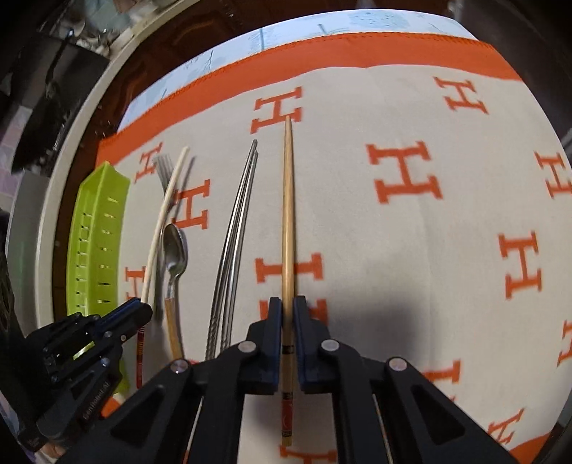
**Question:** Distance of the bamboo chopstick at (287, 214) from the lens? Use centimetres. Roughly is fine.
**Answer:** 14 centimetres

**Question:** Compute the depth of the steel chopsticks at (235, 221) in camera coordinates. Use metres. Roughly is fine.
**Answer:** 0.16 metres

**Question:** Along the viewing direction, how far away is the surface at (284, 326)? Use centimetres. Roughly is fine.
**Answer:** 12 centimetres

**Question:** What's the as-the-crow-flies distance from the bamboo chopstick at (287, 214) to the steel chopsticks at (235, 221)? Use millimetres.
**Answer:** 42 millimetres

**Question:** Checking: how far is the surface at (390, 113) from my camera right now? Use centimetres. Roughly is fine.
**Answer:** 14 centimetres

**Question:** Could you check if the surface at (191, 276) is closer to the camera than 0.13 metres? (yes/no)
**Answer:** No

